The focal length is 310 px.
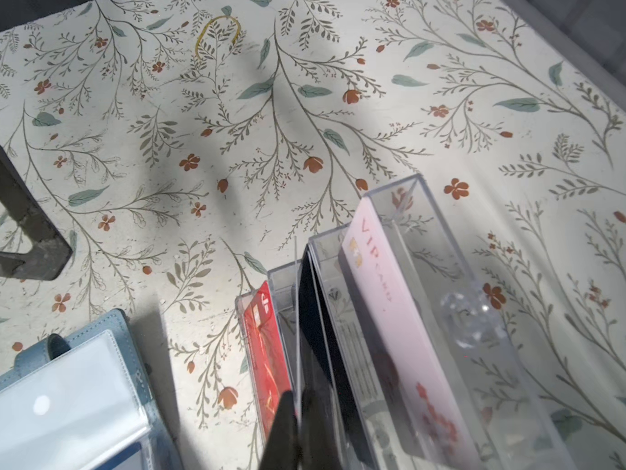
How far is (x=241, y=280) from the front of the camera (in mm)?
212

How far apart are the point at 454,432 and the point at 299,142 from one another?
21.4 cm

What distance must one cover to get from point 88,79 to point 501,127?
39.4 cm

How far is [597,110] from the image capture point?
9.66 inches

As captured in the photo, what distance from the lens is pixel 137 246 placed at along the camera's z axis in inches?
9.00

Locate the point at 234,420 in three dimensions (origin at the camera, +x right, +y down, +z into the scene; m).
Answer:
(-0.046, 0.101, 0.179)

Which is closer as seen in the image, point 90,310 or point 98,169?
point 90,310

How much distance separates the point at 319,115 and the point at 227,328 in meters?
0.179

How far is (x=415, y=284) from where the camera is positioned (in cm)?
10.5

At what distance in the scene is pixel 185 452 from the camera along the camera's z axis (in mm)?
174

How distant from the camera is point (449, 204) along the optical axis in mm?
224

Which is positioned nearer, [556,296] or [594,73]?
[556,296]

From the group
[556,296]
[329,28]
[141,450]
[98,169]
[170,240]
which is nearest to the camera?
[141,450]

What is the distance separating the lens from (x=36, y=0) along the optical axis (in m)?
0.389

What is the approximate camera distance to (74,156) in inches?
10.61

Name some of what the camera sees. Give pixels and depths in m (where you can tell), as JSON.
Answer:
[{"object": "pink-white card", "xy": [391, 336], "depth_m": 0.116}, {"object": "yellow rubber band", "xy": [218, 36]}, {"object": "clear acrylic box", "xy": [495, 345]}]

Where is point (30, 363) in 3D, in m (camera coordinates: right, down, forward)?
(-0.164, 0.070, 0.172)

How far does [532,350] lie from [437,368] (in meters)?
0.128
